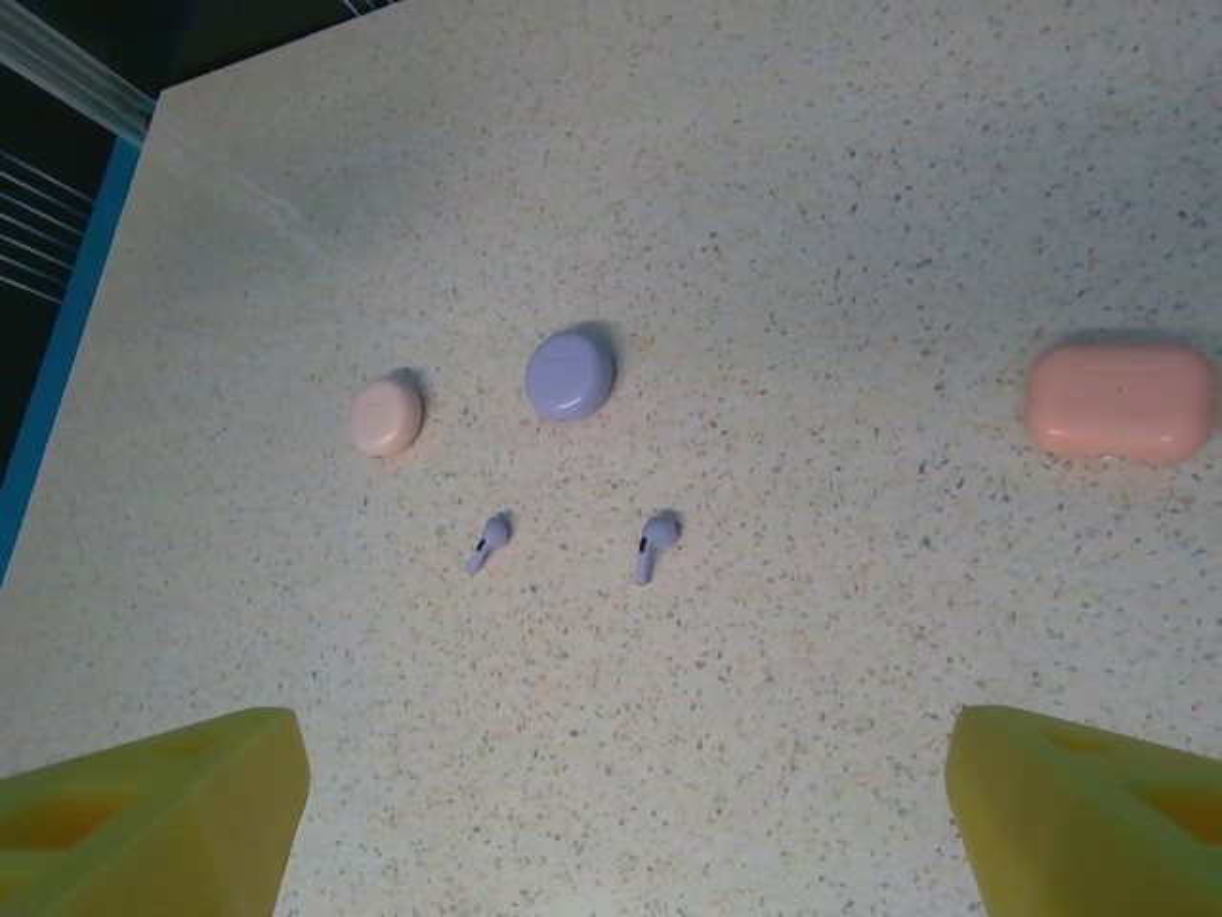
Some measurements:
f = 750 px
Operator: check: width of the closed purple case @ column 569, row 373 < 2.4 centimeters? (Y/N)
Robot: N.
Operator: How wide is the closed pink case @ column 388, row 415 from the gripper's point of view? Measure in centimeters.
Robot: 4.8 centimeters.
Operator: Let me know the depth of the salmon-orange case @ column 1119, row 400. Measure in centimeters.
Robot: 27.0 centimeters.
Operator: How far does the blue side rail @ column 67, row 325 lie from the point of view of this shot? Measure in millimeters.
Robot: 706 millimeters.
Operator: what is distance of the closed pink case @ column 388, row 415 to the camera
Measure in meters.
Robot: 0.439 meters.
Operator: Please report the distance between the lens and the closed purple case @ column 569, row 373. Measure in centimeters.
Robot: 38.6 centimeters.
